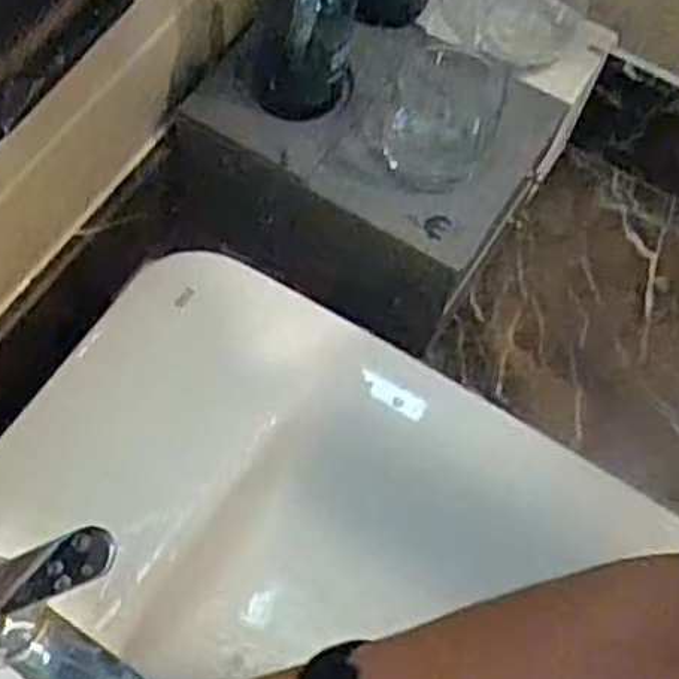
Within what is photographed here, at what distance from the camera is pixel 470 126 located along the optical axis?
0.704 m

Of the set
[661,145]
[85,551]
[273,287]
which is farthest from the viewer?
[661,145]

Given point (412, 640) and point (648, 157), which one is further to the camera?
point (648, 157)

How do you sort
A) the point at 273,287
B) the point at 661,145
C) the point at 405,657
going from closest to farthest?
the point at 405,657, the point at 273,287, the point at 661,145

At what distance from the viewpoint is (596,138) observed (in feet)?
2.650

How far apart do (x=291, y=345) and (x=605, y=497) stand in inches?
8.61

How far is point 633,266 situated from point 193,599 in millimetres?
439

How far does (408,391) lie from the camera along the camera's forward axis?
0.656 meters

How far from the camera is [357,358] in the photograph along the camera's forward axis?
2.170 ft

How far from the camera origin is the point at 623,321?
0.808m

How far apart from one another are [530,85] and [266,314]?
0.843 feet

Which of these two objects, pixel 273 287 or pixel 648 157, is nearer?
pixel 273 287

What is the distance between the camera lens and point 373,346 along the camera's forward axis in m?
0.661

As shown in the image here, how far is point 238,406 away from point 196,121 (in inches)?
7.86

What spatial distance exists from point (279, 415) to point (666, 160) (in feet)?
1.254

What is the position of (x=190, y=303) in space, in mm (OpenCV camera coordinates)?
(-99, -24, 659)

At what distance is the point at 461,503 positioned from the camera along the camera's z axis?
0.668m

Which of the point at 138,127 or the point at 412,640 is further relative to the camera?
the point at 138,127

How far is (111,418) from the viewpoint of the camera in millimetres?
651

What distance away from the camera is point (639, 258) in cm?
83.3

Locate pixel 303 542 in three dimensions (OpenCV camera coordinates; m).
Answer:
(-0.025, 0.135, 0.675)

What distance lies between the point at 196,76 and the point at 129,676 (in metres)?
0.404

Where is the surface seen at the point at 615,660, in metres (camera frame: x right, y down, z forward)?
(0.114, 0.133, 0.434)
